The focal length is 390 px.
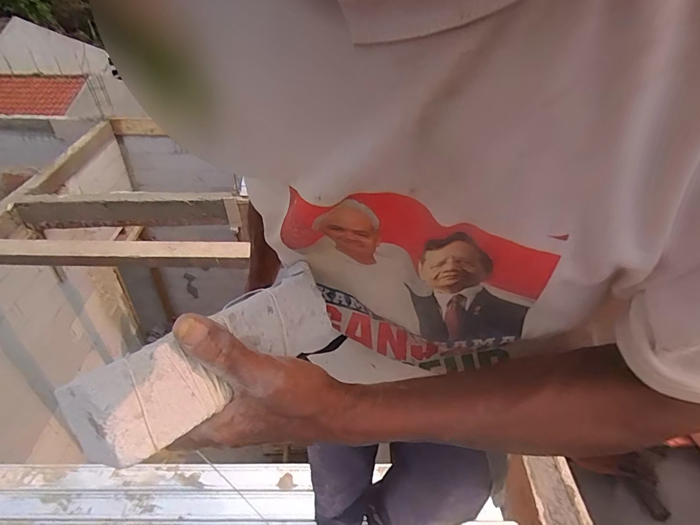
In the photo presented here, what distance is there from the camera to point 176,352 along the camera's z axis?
0.795 ft

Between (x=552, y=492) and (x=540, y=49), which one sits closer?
(x=540, y=49)

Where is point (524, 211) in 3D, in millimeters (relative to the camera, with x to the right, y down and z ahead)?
(84, -25, 198)

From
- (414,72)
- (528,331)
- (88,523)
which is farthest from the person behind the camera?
(88,523)

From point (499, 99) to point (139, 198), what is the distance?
2.561 m

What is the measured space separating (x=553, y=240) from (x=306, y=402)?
0.176m

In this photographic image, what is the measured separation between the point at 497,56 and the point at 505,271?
126mm

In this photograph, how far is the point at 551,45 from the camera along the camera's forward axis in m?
0.149

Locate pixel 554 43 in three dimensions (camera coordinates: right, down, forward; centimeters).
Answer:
(7.3, -7.9, 14.8)

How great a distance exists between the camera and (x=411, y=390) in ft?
0.959

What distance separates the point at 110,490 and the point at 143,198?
5.597 feet

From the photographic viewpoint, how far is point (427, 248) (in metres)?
0.247

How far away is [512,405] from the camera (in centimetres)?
27.9

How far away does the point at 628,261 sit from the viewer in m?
0.195

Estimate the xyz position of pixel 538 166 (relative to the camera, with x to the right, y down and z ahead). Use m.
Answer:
(0.081, -0.041, 0.177)

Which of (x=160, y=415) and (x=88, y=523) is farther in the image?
(x=88, y=523)

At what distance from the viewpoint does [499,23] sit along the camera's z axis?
0.493 ft

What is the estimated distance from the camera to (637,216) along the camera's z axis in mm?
176

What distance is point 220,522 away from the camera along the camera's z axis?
1106mm

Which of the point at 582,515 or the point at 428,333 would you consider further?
the point at 582,515

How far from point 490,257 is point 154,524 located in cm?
130.2

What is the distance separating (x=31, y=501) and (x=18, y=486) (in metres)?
0.103

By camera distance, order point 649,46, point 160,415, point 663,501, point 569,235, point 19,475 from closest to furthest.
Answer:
1. point 649,46
2. point 569,235
3. point 160,415
4. point 19,475
5. point 663,501
